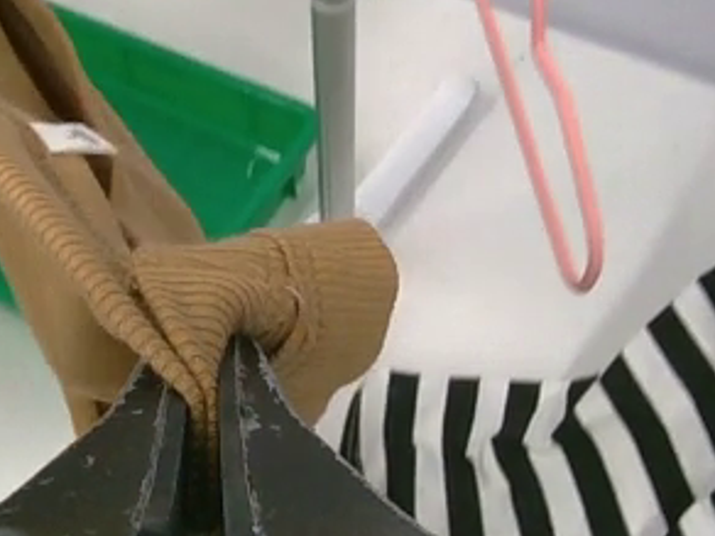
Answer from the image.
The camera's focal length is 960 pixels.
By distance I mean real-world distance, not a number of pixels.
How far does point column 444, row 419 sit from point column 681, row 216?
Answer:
That's roughly 24.9 cm.
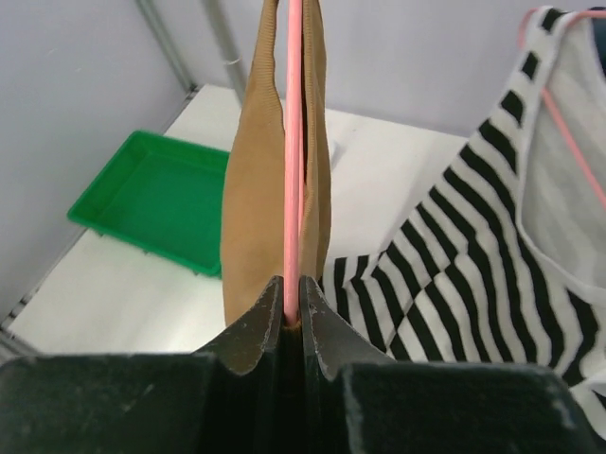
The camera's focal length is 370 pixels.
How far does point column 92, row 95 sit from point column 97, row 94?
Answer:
That's roughly 1.1 cm.
